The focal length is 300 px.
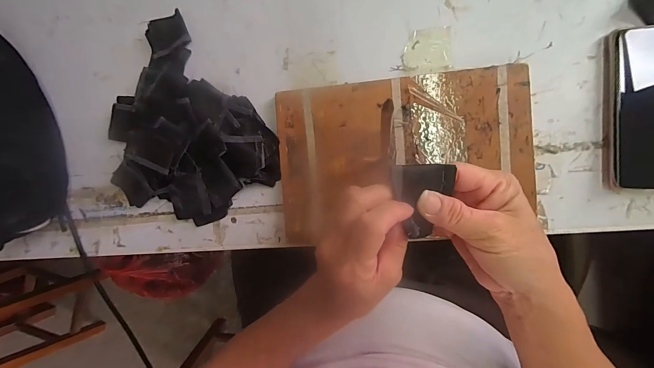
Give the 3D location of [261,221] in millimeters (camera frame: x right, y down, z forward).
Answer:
(-81, 46, 374)

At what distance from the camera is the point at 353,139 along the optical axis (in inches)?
13.41

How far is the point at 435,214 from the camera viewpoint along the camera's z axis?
206 millimetres

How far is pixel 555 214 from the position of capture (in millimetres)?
322

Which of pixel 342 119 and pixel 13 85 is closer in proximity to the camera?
pixel 342 119

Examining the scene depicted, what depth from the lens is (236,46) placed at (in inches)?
14.77

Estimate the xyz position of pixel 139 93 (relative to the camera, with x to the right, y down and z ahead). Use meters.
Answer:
(-0.235, -0.114, 0.379)

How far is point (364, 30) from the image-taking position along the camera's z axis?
345 millimetres

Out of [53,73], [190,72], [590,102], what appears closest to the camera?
[590,102]

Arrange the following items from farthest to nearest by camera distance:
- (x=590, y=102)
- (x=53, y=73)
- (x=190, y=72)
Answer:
(x=53, y=73), (x=190, y=72), (x=590, y=102)

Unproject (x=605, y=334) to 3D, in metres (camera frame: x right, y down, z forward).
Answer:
(0.659, 0.355, 0.713)

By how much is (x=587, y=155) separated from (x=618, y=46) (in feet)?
0.364

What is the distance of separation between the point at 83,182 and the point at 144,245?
140mm

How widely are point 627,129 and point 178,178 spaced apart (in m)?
0.487

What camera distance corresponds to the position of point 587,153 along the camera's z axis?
316 millimetres

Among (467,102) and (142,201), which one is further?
(142,201)

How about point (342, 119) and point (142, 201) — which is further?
point (142, 201)

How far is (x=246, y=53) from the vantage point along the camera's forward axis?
37.3 cm

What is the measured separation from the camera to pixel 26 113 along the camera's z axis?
0.405 meters

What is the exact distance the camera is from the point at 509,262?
0.653 feet

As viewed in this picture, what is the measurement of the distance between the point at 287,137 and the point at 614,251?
3.076 ft

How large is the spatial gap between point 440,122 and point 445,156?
1.48 inches

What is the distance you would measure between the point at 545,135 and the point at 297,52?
0.291 meters
